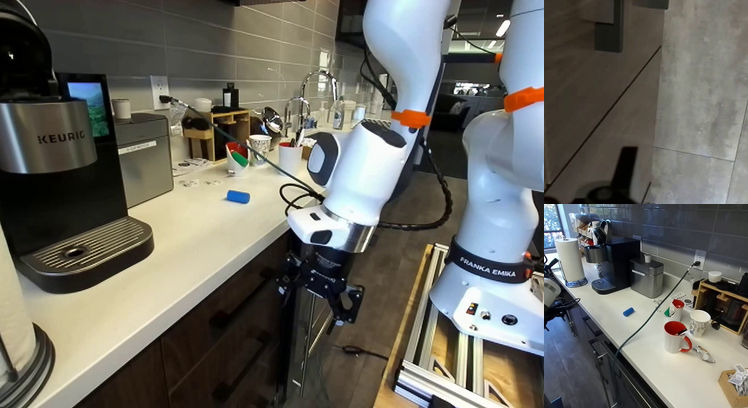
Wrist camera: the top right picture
### Of the spot at pixel <618, 47> and the spot at pixel <746, 139>, which has the smaller depth?
Between the spot at pixel <618, 47> and the spot at pixel <746, 139>, the lens is nearest to the spot at pixel <618, 47>.

### From where this photo was taken, how far away is the spot at pixel <682, 73> (millimetres)?
In camera coordinates, the spot at pixel <682, 73> has a depth of 996 millimetres.

### Distance of the spot at pixel <682, 73> relative to the spot at pixel <618, 47> (millimetres)?
distance from the spot at pixel <618, 47> to the spot at pixel <682, 73> is roughly 559 millimetres

### What's the z-distance of the spot at pixel <697, 6> from the camera (millimetres)?
The depth of the spot at pixel <697, 6> is 917 millimetres.

### Any idea how far the spot at pixel <697, 6> is from the spot at pixel <544, 118> (millimetres)?
As the crow flies, the spot at pixel <697, 6> to the spot at pixel <544, 118> is 658 millimetres.

### The spot at pixel <544, 118> vs the spot at pixel <585, 138>, which is nearer the lens?
Of the spot at pixel <544, 118> and the spot at pixel <585, 138>, nearest the camera position is the spot at pixel <544, 118>.

